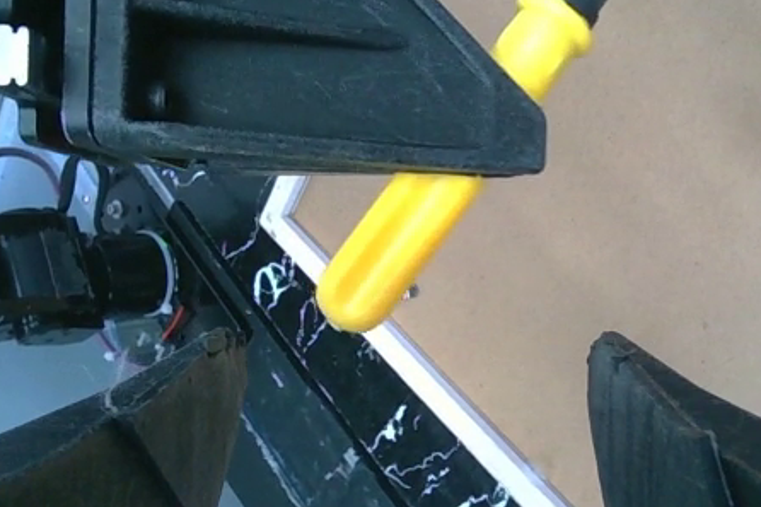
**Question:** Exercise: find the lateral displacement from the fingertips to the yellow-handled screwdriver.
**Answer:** left: 0.003m

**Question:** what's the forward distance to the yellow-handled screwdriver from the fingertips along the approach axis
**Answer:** 0.018m

